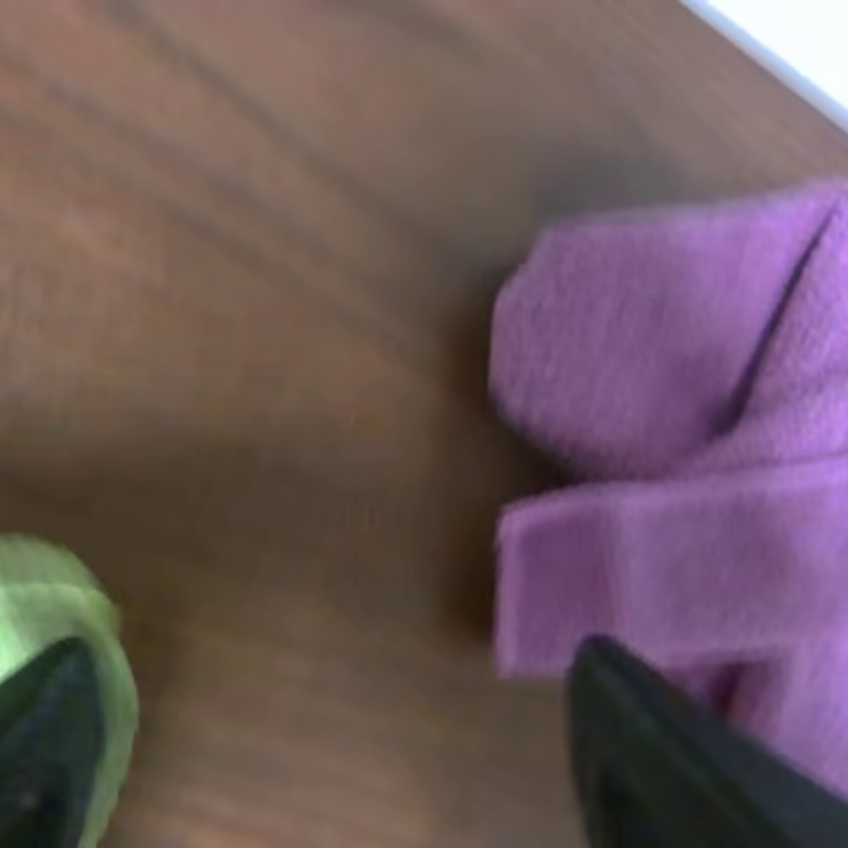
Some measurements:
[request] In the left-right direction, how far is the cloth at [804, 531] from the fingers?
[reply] 10.7 cm right.
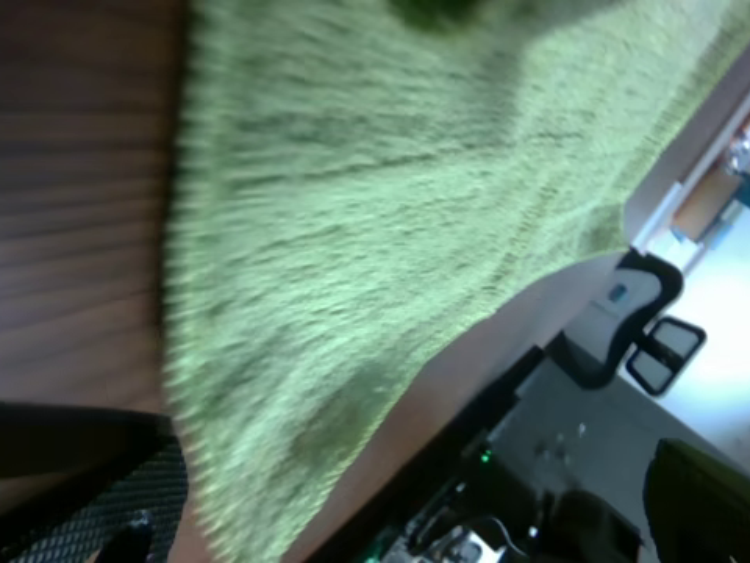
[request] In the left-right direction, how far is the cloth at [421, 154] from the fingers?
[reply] 0.4 cm right.
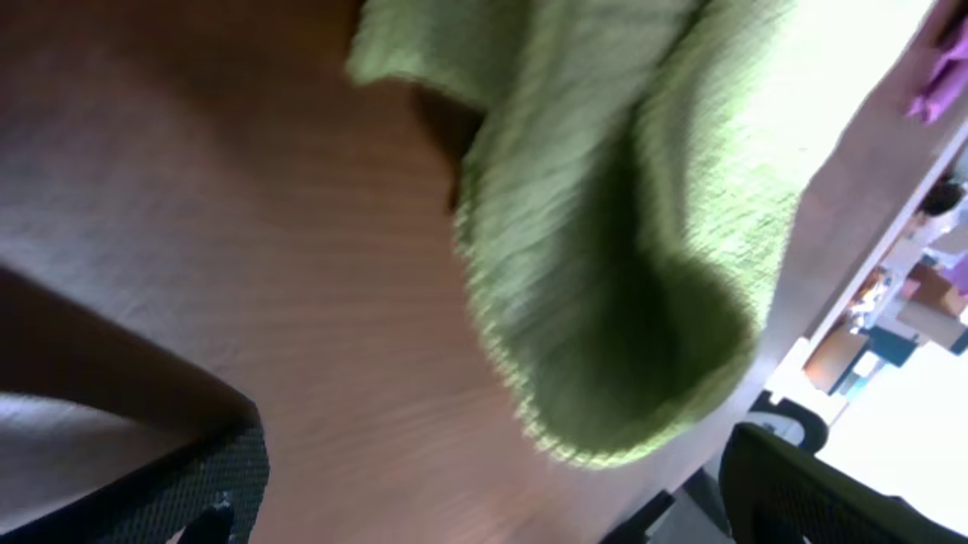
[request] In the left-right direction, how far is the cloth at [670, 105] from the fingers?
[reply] 3.1 cm right.
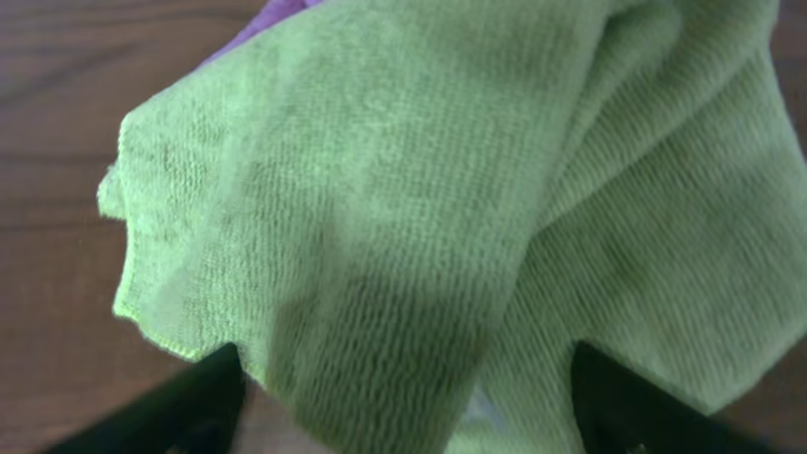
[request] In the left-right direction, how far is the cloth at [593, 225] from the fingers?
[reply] 5.3 cm right.
